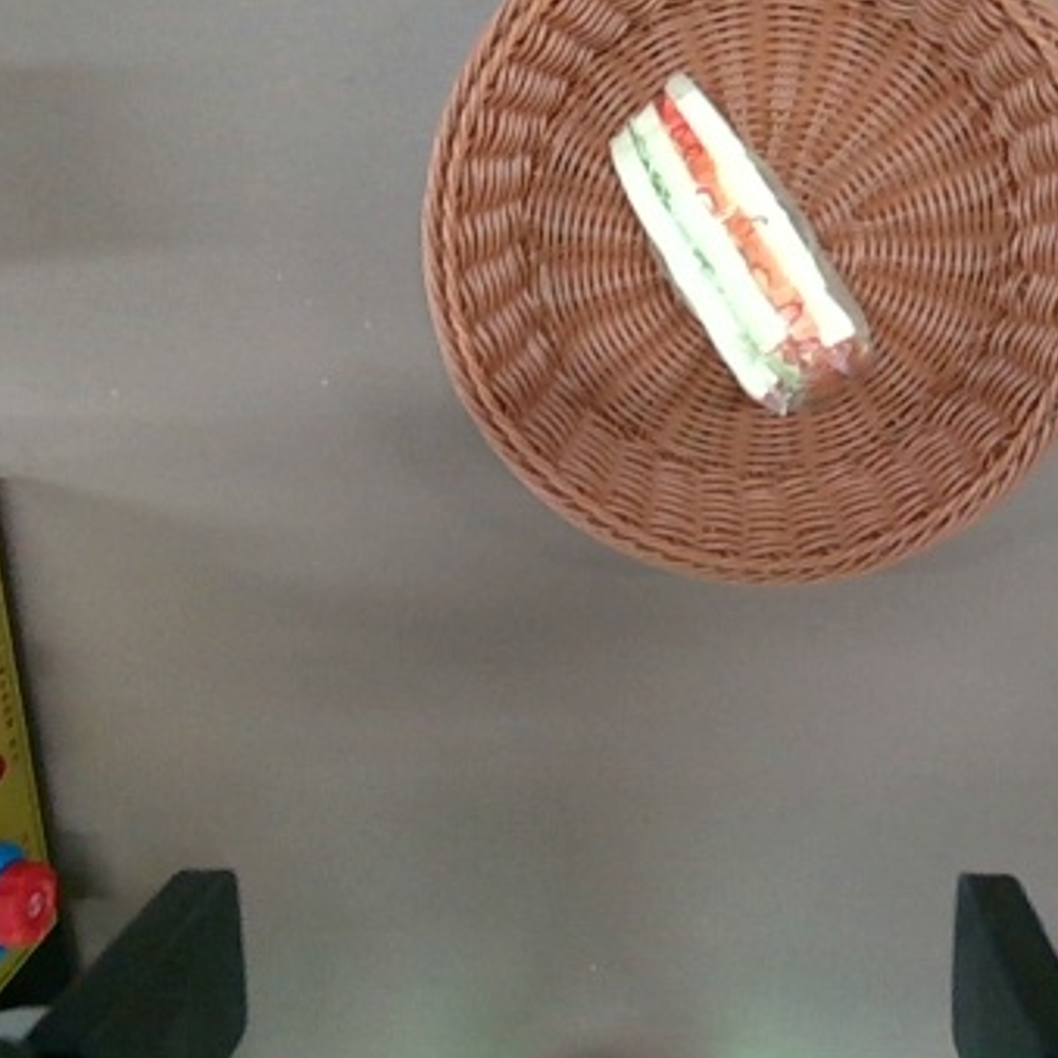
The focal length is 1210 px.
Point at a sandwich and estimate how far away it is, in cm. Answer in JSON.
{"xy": [738, 248], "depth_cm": 46.4}
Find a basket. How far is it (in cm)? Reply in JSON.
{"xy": [940, 472], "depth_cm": 55.1}
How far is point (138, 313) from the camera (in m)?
0.578
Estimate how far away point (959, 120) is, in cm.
52.6
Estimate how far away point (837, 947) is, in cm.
67.6
